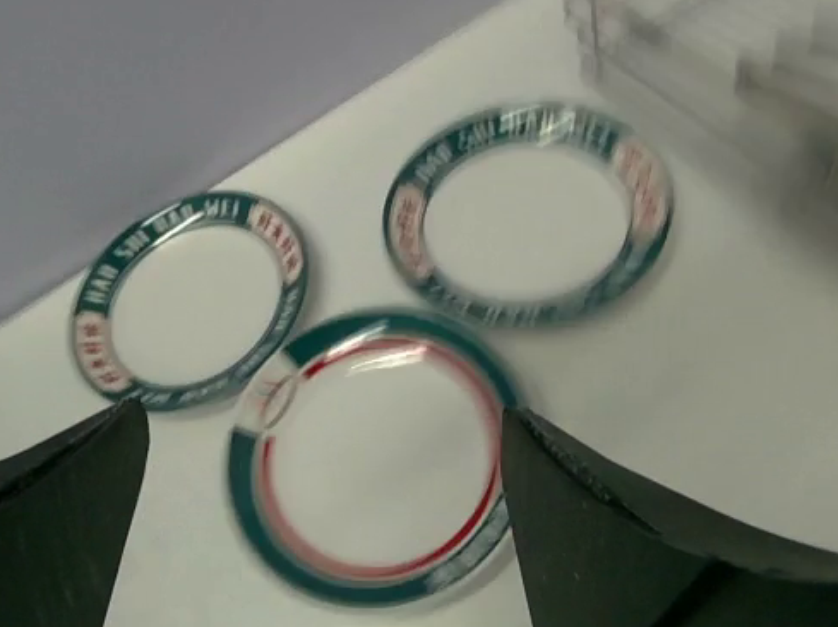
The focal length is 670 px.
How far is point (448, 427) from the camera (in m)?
0.43
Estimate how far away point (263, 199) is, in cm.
54.7
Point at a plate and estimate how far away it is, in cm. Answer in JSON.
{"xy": [364, 441], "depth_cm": 44.4}
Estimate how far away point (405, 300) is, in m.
0.49
